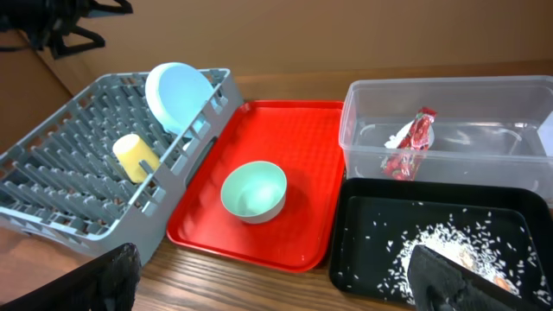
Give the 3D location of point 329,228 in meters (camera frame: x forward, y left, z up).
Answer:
(0.448, -0.089, -0.118)

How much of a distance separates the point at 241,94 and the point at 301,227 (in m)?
0.41

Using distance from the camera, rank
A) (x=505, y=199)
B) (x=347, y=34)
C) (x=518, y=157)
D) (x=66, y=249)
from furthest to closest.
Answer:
(x=347, y=34)
(x=66, y=249)
(x=505, y=199)
(x=518, y=157)

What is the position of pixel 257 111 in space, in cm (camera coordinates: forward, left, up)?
(71.9, 4.3, 10.9)

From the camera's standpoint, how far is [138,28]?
86.4 centimetres

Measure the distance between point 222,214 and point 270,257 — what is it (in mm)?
131

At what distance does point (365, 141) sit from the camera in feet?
1.85

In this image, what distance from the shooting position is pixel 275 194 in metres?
0.52

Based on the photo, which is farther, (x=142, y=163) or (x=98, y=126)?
(x=98, y=126)

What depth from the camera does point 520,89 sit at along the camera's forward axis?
45.0 cm

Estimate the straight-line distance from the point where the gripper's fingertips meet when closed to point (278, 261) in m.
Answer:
0.36

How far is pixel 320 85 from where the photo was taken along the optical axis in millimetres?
739

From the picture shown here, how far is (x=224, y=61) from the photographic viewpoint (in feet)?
2.83

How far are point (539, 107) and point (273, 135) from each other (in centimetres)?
47.5

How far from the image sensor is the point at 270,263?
1.411 ft

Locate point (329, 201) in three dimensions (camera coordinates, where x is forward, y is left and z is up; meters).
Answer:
(0.486, -0.097, -0.082)

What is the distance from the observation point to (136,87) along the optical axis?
2.829 feet

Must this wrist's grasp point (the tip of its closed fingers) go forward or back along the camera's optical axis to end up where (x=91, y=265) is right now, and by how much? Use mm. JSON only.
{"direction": "back", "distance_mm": 21}

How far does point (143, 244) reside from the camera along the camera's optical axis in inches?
18.80

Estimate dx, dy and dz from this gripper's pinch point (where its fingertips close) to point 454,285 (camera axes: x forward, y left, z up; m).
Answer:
(-0.023, -0.047, 0.001)

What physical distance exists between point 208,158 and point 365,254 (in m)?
0.37

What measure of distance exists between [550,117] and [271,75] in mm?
620

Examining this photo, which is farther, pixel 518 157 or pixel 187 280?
pixel 187 280

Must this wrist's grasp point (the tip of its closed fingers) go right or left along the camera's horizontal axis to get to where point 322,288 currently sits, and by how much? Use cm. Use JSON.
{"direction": "right", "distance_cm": 6.9}

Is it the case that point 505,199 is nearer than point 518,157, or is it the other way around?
point 518,157

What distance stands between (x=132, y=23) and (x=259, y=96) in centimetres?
47.6

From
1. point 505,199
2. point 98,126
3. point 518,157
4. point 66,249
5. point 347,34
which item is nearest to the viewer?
point 518,157
